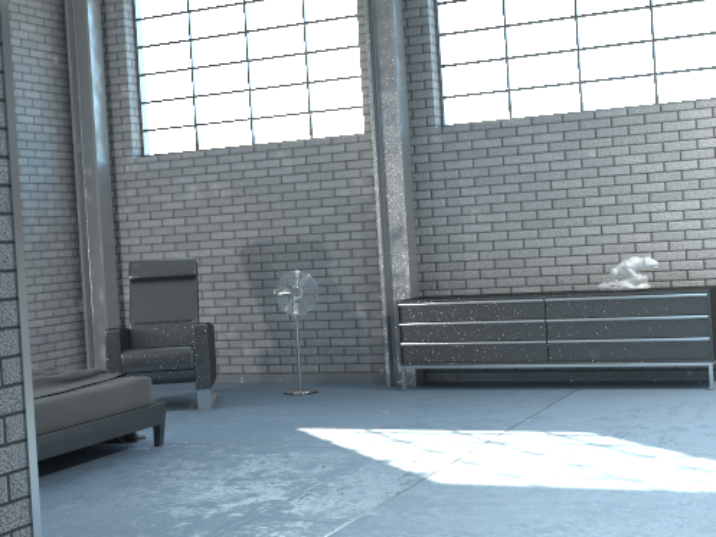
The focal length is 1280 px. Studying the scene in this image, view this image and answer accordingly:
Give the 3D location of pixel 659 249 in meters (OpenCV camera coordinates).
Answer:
(2.18, -0.14, 9.53)

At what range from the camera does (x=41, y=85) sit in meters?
10.8

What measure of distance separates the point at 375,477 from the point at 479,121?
448 centimetres

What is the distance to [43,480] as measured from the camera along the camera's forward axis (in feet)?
21.9

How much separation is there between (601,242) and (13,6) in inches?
202

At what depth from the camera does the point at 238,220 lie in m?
10.8

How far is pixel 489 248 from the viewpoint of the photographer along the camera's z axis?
10003 millimetres

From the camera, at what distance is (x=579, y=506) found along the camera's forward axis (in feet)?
18.0

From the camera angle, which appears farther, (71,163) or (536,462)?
(71,163)

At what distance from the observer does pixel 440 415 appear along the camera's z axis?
834cm

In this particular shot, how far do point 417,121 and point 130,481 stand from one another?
460cm

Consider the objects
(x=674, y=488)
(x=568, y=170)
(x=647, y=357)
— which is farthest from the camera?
(x=568, y=170)

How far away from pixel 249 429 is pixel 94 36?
4.50 m

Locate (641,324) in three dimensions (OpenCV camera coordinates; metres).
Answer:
(1.96, 0.39, 9.08)

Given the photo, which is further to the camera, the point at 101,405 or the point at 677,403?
the point at 677,403

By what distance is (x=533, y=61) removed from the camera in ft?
32.8

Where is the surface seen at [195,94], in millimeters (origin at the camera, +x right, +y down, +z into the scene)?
(-1429, -1532, 11125)

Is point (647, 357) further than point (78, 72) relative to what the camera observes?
No

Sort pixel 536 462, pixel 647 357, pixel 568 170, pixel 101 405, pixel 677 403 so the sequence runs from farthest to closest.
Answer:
1. pixel 568 170
2. pixel 647 357
3. pixel 677 403
4. pixel 101 405
5. pixel 536 462

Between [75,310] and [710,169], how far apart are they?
5396mm

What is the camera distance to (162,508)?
19.0ft

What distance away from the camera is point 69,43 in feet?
36.1

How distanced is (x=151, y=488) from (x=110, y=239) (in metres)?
5.13
